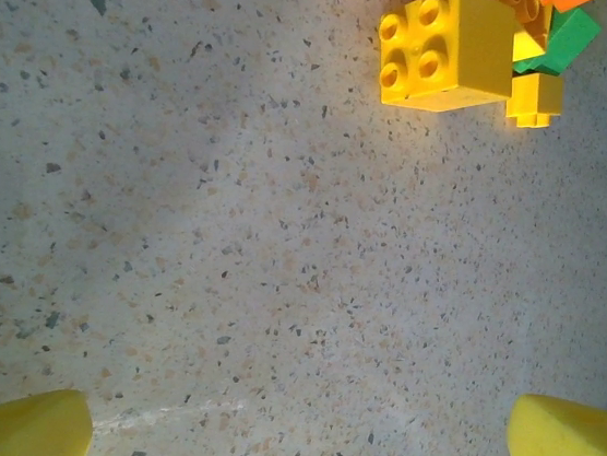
<question>Estimate the gripper-frame move that brings the fingertips to the yellow block at (x=445, y=45).
1. left: 1.9 inches / up: 2.8 inches / forward: 3.4 inches
2. left: 1.9 inches / down: 2.8 inches / forward: 3.4 inches
3. right: 1.9 inches / up: 2.8 inches / forward: 3.4 inches
4. right: 1.9 inches / down: 2.8 inches / forward: 3.4 inches</question>
<answer>3</answer>
